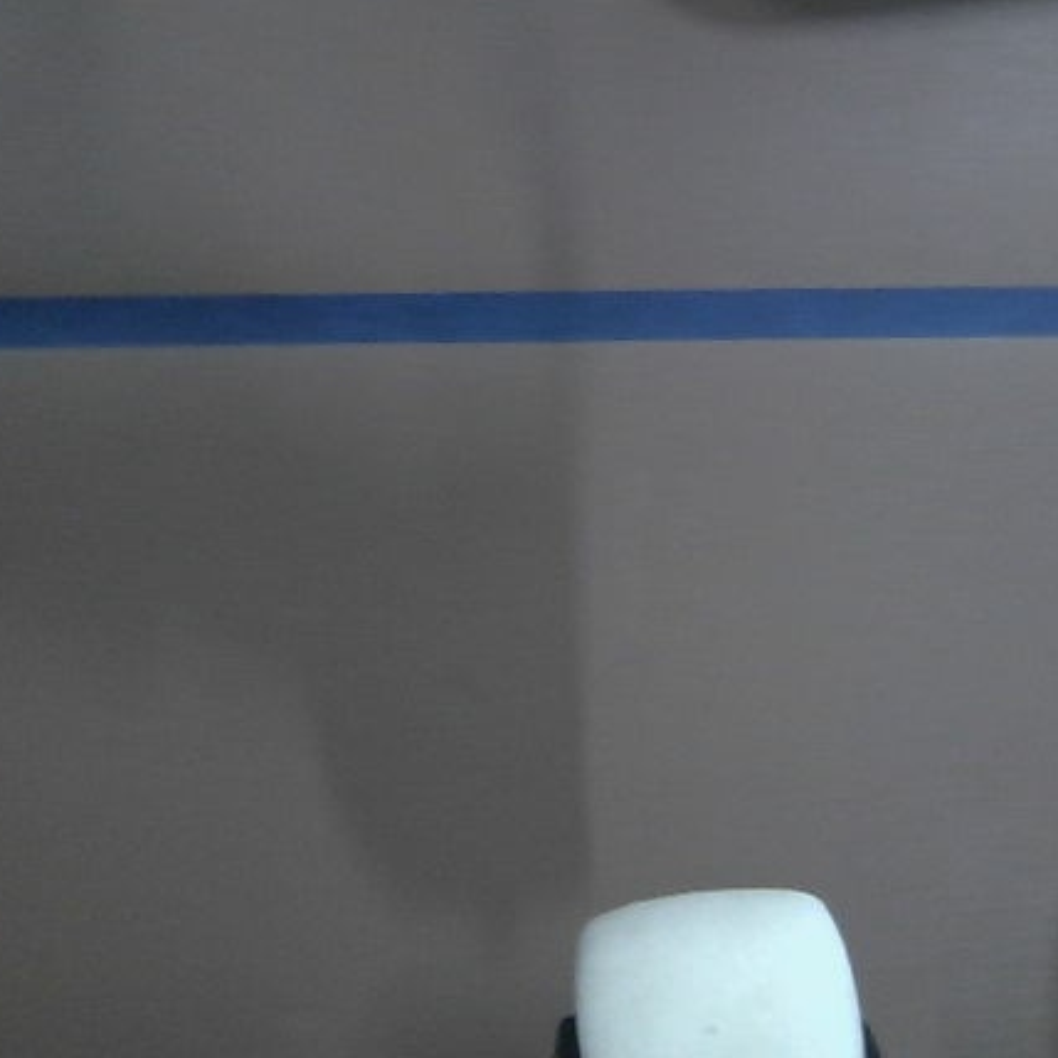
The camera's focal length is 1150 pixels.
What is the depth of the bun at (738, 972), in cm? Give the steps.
Actual size ≈ 3.3 cm
Edge pixels: (575, 972), (852, 972)
Size in pixels = 852 − 575 = 277 px
Distance from the camera = focal length × actual size ÷ size in pixels = 1150 × 3.3 ÷ 277 = 13.7 cm
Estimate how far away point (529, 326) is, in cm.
22.4
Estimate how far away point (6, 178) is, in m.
0.220
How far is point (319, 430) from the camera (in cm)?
22.3
